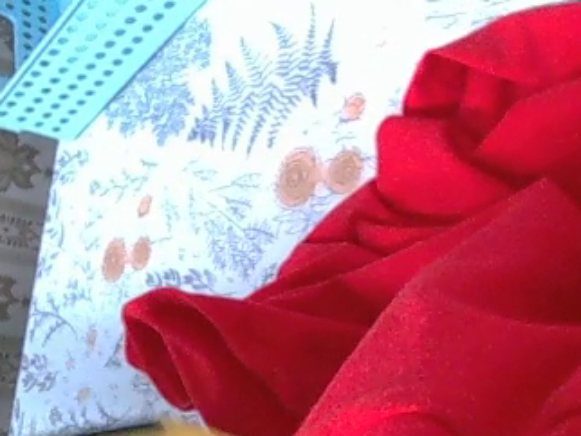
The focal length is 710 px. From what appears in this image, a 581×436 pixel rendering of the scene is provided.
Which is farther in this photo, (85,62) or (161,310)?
(85,62)

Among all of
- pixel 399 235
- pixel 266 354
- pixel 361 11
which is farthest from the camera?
pixel 361 11

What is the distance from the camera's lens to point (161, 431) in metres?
0.201

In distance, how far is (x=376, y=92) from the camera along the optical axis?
16.49 inches

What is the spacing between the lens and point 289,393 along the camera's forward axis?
0.979 ft

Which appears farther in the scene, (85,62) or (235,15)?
(85,62)

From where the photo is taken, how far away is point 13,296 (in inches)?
30.17

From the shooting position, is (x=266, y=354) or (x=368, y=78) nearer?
(x=266, y=354)

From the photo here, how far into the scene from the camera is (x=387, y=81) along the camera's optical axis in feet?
1.360

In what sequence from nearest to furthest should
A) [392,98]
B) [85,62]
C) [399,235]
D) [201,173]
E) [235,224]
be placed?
[399,235] < [392,98] < [235,224] < [201,173] < [85,62]

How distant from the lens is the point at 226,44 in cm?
54.8

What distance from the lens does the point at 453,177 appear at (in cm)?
31.1

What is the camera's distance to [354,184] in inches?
16.33

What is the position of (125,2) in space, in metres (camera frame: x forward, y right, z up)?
(0.565, -0.122, 0.160)

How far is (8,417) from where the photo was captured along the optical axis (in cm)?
75.0

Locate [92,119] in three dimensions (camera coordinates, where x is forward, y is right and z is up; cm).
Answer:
(67.7, -17.7, 8.7)

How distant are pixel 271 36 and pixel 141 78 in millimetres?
168

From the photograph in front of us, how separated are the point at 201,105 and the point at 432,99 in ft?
0.791

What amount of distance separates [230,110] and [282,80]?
5.5 cm

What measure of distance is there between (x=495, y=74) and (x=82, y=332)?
0.424 metres

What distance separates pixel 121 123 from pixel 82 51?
0.227 ft

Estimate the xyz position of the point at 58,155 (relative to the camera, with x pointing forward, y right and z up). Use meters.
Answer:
(0.723, -0.223, 0.058)

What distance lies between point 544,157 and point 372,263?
0.087m
